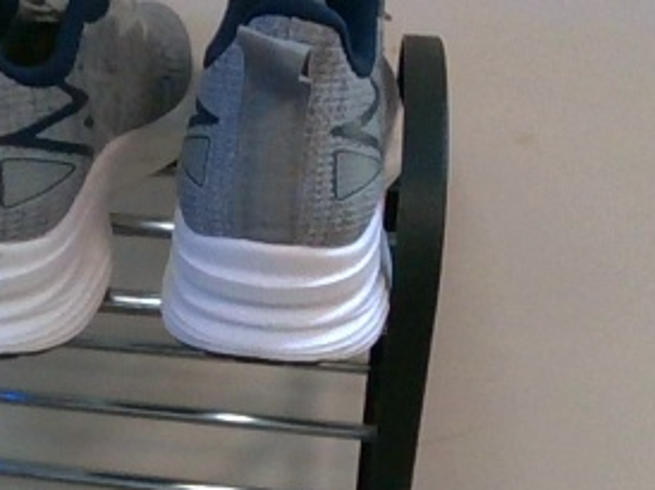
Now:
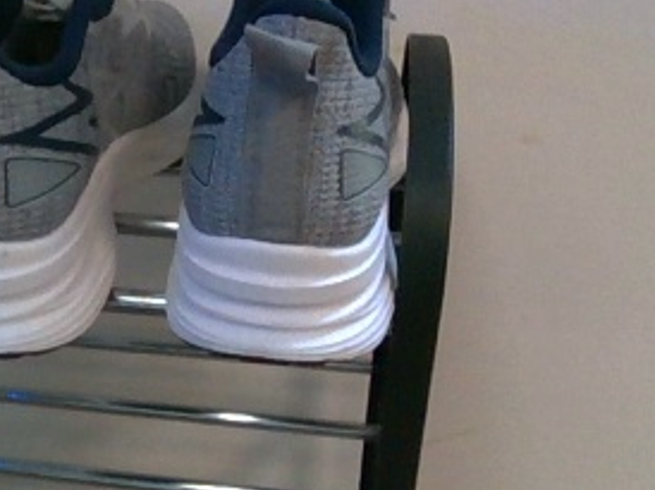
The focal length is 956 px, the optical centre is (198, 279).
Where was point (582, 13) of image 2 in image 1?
[577, 13]
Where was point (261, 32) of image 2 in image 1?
[254, 33]
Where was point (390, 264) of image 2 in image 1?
[385, 264]
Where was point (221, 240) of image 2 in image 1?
[215, 240]
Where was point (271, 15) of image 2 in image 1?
[264, 16]
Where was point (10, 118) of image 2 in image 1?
[6, 119]
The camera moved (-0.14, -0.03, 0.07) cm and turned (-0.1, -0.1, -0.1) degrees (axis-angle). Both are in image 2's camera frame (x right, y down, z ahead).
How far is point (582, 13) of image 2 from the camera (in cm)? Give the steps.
Match in image 1: (577, 13)
Lens distortion: small
Without the rotation = (577, 13) rotated by (0.1, 0.1, 0.1) degrees = (580, 12)
Disparity in x = 580 - 582 = -2 px, too small to triangulate
Estimated depth: about 49.9 cm
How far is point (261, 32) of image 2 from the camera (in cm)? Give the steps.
Match in image 1: (254, 33)
Lens distortion: small
Without the rotation = (254, 33) rotated by (0.1, 0.1, 0.1) degrees = (256, 31)
Disparity in x = 256 - 261 = -5 px, too small to triangulate
Estimated depth: about 29.7 cm
